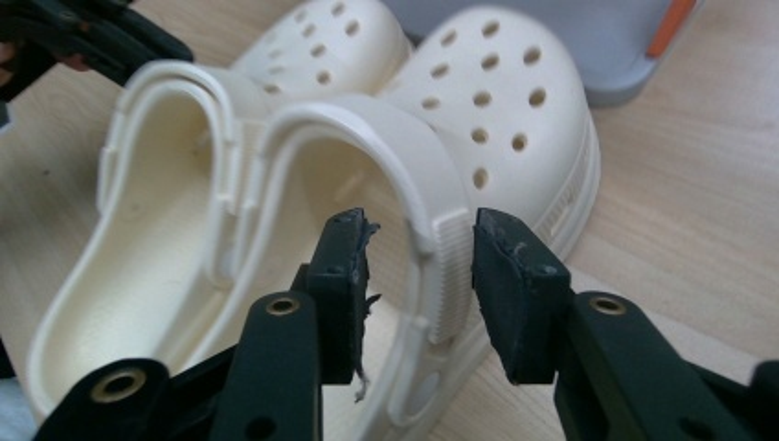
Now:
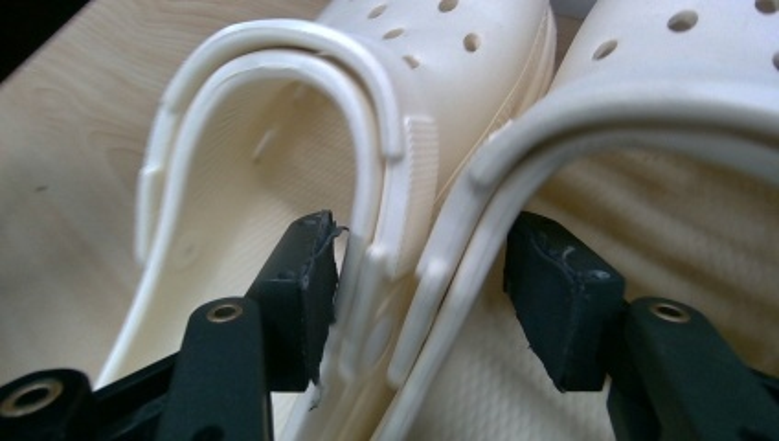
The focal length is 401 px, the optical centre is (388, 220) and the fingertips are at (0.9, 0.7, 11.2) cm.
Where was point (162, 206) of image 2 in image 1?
[116, 175]
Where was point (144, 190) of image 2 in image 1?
[104, 163]
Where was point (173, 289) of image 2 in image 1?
[122, 232]
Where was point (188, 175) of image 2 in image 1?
[134, 154]
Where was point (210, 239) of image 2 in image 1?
[153, 203]
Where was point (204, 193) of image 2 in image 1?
[149, 169]
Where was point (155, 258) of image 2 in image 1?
[109, 210]
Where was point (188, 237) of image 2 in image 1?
[134, 199]
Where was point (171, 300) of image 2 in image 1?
[120, 240]
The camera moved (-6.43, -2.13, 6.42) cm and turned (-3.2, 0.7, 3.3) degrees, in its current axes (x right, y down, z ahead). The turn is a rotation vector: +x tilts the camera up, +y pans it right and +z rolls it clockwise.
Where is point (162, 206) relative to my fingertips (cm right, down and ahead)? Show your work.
Match in image 1: (116, 175)
Lens distortion: small
Without the rotation = (116, 175) rotated by (3.2, -0.7, -3.3) degrees = (104, 168)
Shift in x = 104 - 162 = -58 px
Pixels from centre = 104 - 388 = -284 px
Depth = (focal length * move right - pixels from centre * move ahead) / shift = (401 * (-6.43) - (-284) * 6.42) / (-58) = (-2578.43 - (-1823.28)) / (-58) = -755.15 / (-58) = 13.0 cm
Right of the camera = (x - centre x) * depth / focal length = (162 - 388) * 13.0 / 401 = -7.3 cm
Down from the camera = (y - centre y) * depth / focal length = (206 - 220) * 13.0 / 401 = -0.5 cm
Offset = (right, down, depth) - fingertips = (-7.3, -0.5, 13.0) - (0.9, 0.7, 11.2) = (-8.2, -1.2, 1.8) cm
Would closing now pinch that exact spot? no
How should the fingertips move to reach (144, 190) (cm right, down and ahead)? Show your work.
Match in image 1: (104, 163)
Lens distortion: small
Without the rotation = (104, 163) rotated by (3.2, -0.7, -3.3) degrees = (91, 156)
Shift in x = 91 - 144 = -53 px
Pixels from centre = 91 - 388 = -297 px
Depth = (focal length * move right - pixels from centre * move ahead) / shift = (401 * (-6.43) - (-297) * 6.42) / (-53) = (-2578.43 - (-1906.74)) / (-53) = -671.69 / (-53) = 12.7 cm
Right of the camera = (x - centre x) * depth / focal length = (144 - 388) * 12.7 / 401 = -7.7 cm
Down from the camera = (y - centre y) * depth / focal length = (190 - 220) * 12.7 / 401 = -1.0 cm
Offset = (right, down, depth) - fingertips = (-7.7, -1.0, 12.7) - (0.9, 0.7, 11.2) = (-8.6, -1.7, 1.5) cm
Would closing now pinch that exact spot? no
